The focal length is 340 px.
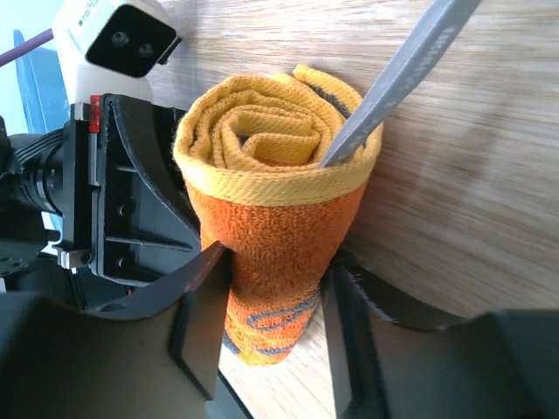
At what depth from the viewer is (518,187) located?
0.09 metres

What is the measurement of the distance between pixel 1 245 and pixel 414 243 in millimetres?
266

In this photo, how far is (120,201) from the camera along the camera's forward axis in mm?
190

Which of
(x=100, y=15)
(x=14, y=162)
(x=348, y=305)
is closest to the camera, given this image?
(x=348, y=305)

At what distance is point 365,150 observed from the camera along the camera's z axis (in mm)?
98

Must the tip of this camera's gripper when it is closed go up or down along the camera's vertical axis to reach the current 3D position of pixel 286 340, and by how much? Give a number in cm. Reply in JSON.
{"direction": "down", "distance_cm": 4.1}

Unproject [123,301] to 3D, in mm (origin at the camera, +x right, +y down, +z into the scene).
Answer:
(-38, 22, 81)

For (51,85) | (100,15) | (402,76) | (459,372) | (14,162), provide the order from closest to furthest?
(459,372), (402,76), (100,15), (14,162), (51,85)

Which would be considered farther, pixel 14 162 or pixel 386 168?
pixel 14 162

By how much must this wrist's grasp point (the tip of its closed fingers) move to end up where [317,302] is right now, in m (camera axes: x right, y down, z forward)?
(0.020, 0.027, 0.014)

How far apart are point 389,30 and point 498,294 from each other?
87mm

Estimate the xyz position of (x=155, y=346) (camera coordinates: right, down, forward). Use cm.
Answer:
(-2.2, 2.5, 6.1)

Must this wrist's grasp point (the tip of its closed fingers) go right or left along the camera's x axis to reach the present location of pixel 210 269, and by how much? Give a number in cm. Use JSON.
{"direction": "left", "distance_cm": 1.9}

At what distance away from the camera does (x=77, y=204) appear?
0.19 metres

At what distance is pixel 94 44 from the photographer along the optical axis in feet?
0.59

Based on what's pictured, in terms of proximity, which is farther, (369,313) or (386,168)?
(386,168)

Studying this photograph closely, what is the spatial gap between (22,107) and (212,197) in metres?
0.66

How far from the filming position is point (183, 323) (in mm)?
78

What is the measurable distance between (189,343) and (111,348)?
0.03 metres

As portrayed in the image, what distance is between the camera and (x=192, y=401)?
0.09m

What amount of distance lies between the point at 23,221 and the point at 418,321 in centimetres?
28.4

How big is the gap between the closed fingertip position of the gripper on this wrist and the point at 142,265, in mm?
91

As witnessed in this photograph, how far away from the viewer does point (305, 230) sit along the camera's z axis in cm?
10.0

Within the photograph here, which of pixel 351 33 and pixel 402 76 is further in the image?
pixel 351 33

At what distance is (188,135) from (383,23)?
0.07 metres

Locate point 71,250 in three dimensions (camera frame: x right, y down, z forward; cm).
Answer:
(-11.5, 2.3, 18.6)

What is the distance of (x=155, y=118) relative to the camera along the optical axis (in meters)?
0.20
